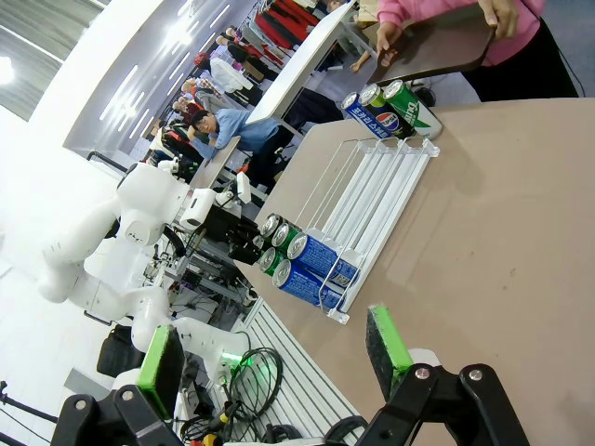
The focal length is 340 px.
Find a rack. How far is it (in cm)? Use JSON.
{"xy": [373, 178], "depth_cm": 73.7}
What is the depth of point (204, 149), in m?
2.85
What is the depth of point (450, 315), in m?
0.43
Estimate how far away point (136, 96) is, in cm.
445.9
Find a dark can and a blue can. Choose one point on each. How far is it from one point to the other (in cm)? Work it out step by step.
Dark can: pixel (370, 97), depth ~ 65.0 cm
Blue can: pixel (292, 279), depth ~ 55.9 cm
Offset across the image ~ 39.1 cm
Depth offset = 65.0 - 55.9 = 9.1 cm
Distance = sqrt(offset across the image**2 + depth offset**2) = sqrt(39.1**2 + 9.1**2) = 40.1 cm
